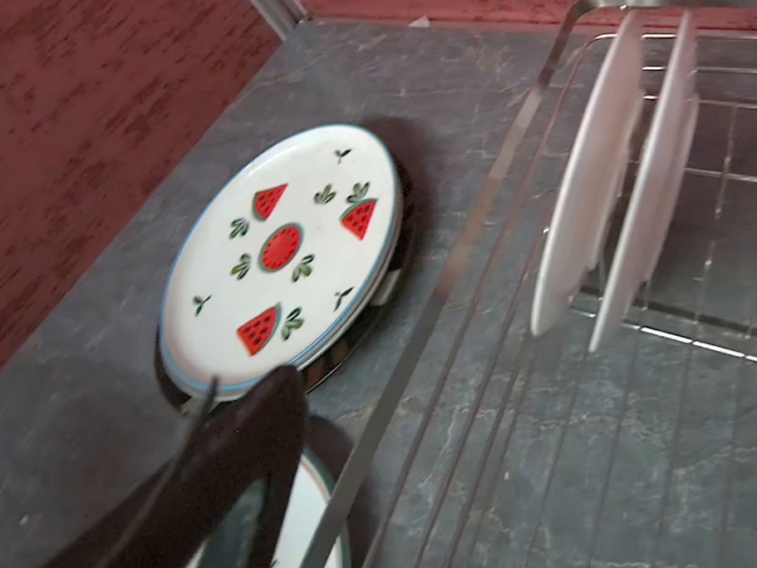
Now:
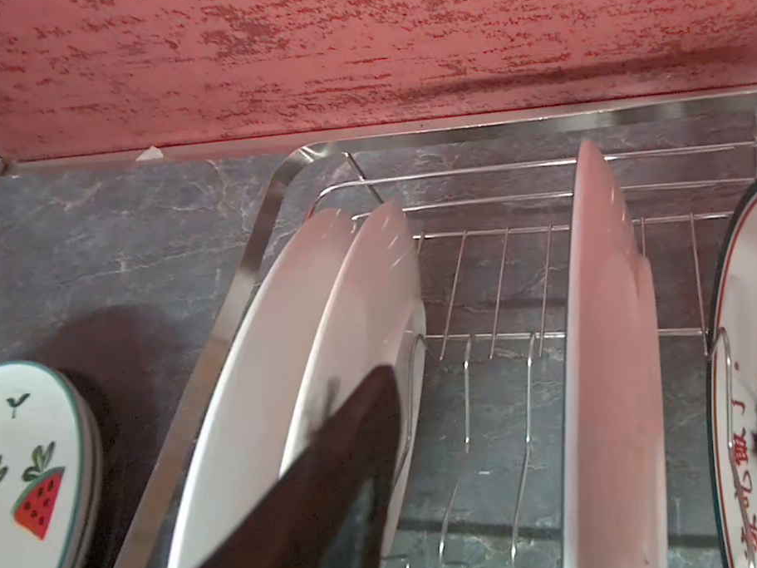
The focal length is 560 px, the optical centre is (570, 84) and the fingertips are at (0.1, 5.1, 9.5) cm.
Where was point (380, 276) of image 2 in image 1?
[686, 74]
